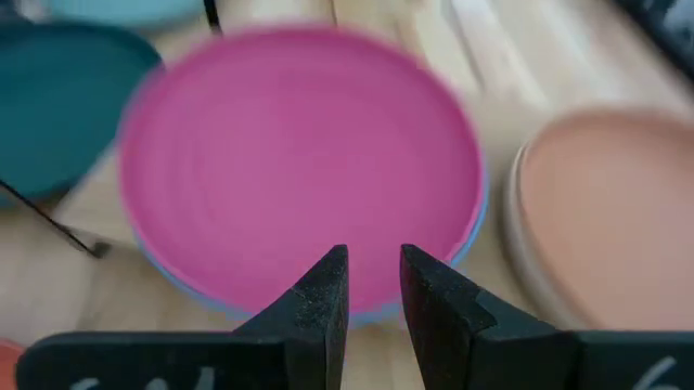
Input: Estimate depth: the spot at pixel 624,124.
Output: Roughly 0.242 m
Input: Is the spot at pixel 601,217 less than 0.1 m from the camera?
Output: No
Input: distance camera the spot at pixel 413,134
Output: Roughly 0.223 m
